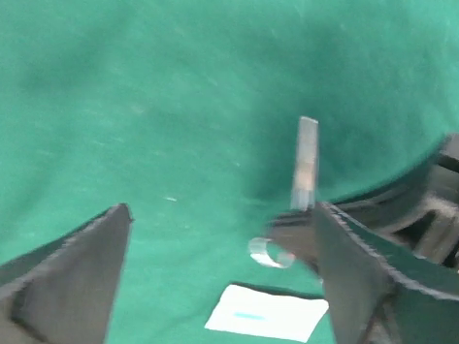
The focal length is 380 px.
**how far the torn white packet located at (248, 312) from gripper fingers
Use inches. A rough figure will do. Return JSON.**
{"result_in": 7}

